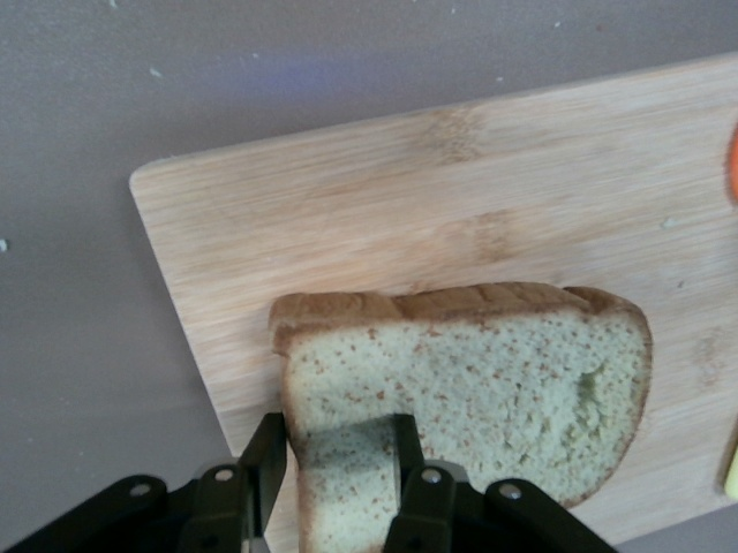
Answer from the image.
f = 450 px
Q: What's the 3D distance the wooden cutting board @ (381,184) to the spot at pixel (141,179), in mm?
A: 71 millimetres
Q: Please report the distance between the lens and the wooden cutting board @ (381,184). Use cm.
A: 14.2 centimetres
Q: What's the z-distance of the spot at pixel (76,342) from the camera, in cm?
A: 15.4 centimetres
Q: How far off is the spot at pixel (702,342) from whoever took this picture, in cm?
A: 19.7 centimetres
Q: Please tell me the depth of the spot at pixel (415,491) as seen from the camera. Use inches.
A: 4.3 inches
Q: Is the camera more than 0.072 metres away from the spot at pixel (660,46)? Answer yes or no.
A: yes
